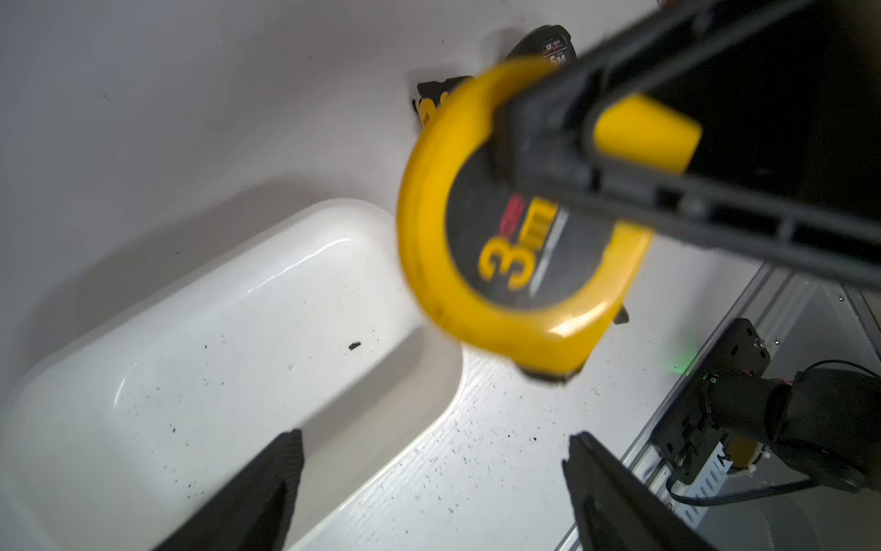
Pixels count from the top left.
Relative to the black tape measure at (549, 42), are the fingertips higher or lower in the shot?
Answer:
lower
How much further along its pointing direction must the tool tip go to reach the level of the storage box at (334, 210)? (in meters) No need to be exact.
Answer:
approximately 0.14 meters
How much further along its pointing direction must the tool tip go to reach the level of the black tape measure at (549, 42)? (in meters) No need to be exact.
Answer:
approximately 0.28 meters
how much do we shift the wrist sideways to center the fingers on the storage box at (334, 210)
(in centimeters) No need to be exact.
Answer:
7 centimeters to the left
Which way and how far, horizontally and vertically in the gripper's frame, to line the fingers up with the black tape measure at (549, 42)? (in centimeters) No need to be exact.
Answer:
10 centimeters to the right, 13 centimeters up
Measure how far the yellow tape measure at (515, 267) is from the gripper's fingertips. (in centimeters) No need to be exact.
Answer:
approximately 6 centimeters
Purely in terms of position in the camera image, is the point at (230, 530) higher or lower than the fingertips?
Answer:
lower
